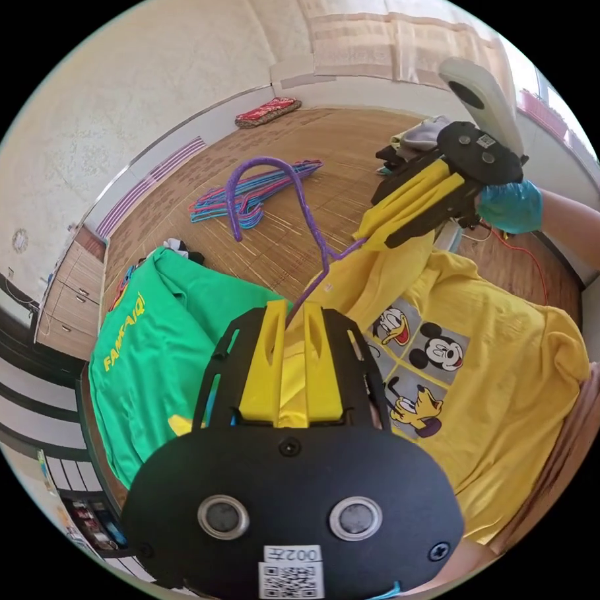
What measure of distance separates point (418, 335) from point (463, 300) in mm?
120

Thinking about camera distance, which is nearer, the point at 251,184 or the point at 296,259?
the point at 296,259

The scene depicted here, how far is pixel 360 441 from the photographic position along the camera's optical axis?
0.047 metres

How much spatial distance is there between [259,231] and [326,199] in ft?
0.726

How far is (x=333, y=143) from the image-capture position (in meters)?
0.712

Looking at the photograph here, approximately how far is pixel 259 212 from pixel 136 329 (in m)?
0.504

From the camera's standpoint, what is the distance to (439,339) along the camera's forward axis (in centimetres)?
28.1

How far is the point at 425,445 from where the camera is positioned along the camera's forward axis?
18.5 cm

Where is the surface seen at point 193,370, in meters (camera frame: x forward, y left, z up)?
(0.324, 0.216, -0.143)

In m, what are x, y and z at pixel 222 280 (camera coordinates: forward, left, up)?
(0.432, 0.189, 0.049)

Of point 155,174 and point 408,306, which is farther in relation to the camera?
point 155,174

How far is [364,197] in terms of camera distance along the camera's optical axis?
1.567 ft

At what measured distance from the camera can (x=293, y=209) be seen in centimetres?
51.8

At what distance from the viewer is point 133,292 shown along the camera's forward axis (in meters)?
0.457

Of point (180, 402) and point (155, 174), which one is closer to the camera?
point (180, 402)

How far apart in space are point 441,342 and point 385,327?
0.376ft

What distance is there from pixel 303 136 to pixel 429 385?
4.122ft

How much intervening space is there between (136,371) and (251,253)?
44.4cm

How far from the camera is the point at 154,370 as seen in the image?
0.354 metres

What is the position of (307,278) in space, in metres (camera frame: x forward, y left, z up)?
(0.396, -0.016, 0.047)

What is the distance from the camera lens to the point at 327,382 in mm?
72

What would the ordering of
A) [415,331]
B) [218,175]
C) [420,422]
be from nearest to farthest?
1. [420,422]
2. [415,331]
3. [218,175]

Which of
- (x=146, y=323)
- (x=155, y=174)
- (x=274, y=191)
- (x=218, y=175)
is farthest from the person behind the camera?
(x=155, y=174)
